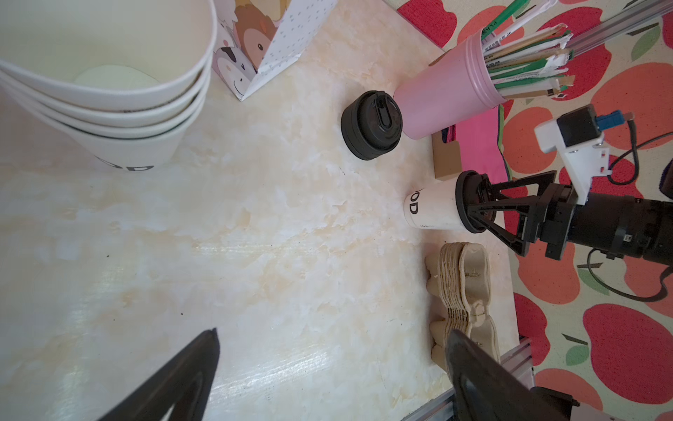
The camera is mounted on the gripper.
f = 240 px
Printing this photo line by line beginning at the top, would the white paper cup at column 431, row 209 start printing later than the pink tumbler? -> Yes.
Is the pink tumbler less or more of a hazard to an arm working on the left side of the view than to one on the right? -> Less.
Printing this photo line by line beginning at the top, would the white paper cup start printing earlier than the pink tumbler? -> No.
